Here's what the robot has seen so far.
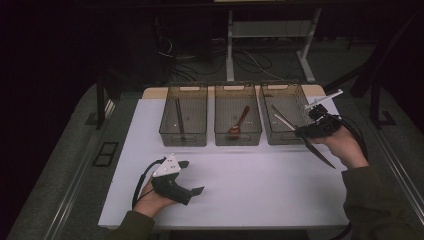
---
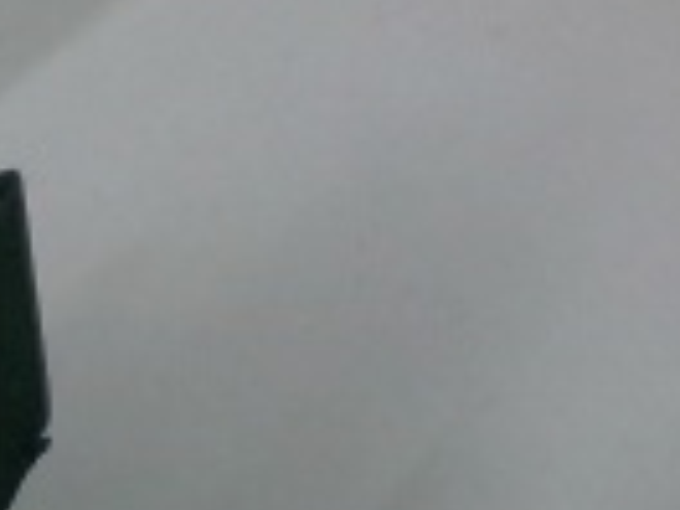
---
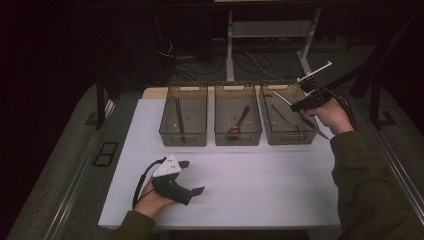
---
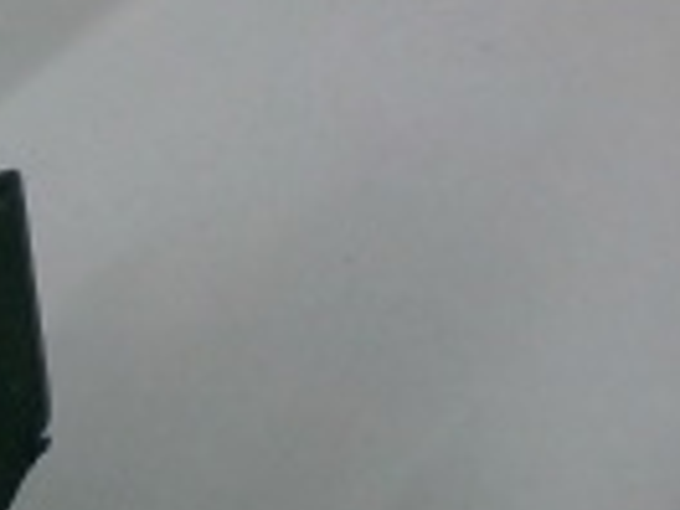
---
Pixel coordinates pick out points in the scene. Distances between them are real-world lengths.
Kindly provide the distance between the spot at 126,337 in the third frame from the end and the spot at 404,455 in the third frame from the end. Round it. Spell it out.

Four centimetres

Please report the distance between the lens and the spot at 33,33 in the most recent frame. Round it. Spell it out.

Twenty centimetres

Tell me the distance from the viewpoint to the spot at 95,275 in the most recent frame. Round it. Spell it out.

Seventeen centimetres

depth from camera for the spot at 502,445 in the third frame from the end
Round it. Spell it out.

Fifteen centimetres

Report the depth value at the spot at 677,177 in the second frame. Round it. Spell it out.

Eighteen centimetres

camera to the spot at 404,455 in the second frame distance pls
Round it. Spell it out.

Fifteen centimetres

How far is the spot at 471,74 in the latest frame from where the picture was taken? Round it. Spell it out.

Nineteen centimetres

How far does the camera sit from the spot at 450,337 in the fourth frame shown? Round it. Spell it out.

Sixteen centimetres

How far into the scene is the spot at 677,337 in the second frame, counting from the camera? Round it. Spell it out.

Sixteen centimetres

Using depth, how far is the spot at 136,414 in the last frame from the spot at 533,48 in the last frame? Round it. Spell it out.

Nine centimetres

